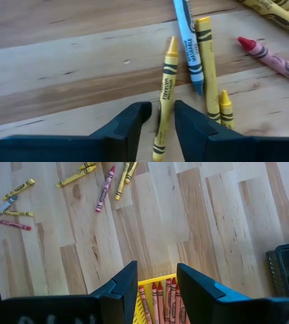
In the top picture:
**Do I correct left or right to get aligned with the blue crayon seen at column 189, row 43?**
Right.

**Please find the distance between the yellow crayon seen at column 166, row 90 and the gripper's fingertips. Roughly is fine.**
2 cm.

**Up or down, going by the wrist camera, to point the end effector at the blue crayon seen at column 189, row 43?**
Up.

